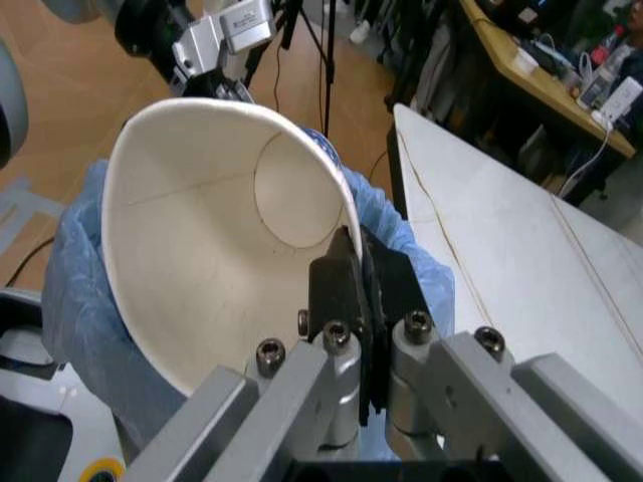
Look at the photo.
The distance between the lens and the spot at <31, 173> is 1.11m.
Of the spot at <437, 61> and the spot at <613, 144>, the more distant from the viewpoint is the spot at <437, 61>.
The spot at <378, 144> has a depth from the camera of 2.11m.
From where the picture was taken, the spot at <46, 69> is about 1.35m away.
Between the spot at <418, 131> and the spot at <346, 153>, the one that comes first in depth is the spot at <418, 131>.
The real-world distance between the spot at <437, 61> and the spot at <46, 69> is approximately 2.06m.
